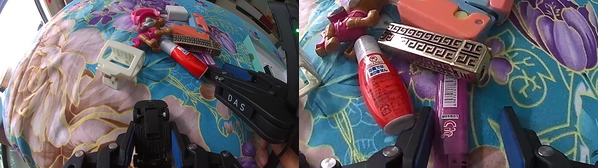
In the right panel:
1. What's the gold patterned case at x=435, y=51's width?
2.3 centimeters
